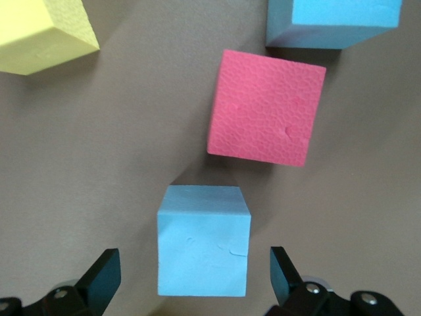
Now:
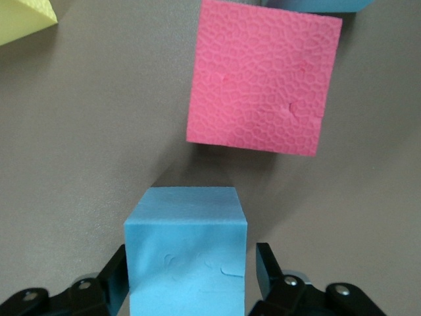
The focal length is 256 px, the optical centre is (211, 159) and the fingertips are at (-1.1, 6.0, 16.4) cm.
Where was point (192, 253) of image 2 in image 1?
[208, 237]
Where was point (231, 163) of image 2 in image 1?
[237, 167]
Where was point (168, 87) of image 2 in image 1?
[187, 105]
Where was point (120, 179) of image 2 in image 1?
[145, 177]
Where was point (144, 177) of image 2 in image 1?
[164, 176]
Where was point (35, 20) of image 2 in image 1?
[81, 47]
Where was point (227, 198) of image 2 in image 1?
[234, 196]
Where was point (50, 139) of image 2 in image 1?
[88, 143]
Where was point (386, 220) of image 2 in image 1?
[362, 216]
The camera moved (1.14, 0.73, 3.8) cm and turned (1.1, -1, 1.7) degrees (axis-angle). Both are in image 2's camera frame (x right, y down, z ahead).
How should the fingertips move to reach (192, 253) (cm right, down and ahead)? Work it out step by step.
In image 1: (208, 237)
Lens distortion: small
With the camera's turn undone = (208, 237) rotated by (-1.1, 1, -1.7) degrees = (215, 242)
Disparity in x = 215 − 192 = 23 px
Pixels from centre = 215 − 211 = 4 px
Depth = (focal length × move right − pixels from centre × move ahead) / disparity = (256 × 1.14 − 4 × 3.8) / 23 = (291.84 − 15.2) / 23 = 276.64 / 23 = 12.0 cm
Right of the camera = (x − centre x) × depth / focal length = (192 − 211) × 12.0 / 256 = -0.9 cm
Down from the camera = (y − centre y) × depth / focal length = (253 − 159) × 12.0 / 256 = 4.4 cm
From the fingertips = (right, down, depth) − fingertips = (-0.9, 4.4, 12.0) − (-1.1, 6.0, 16.4) = (0.2, -1.6, -4.4) cm
Between the fingers? no
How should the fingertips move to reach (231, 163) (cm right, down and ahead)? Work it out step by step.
In image 1: (237, 167)
Lens distortion: small, but there's too little parallax to triangulate reliably
Depth ≈ 17.5 cm
Right of the camera = (x − centre x) × depth / focal length = (231 − 211) × 17.5 / 256 = 1.4 cm
Down from the camera = (y − centre y) × depth / focal length = (163 − 159) × 17.5 / 256 = 0.3 cm
From the fingertips = (right, down, depth) − fingertips = (1.4, 0.3, 17.5) − (-1.1, 6.0, 16.4) = (2.5, -5.7, 1.1) cm
Between the fingers? no
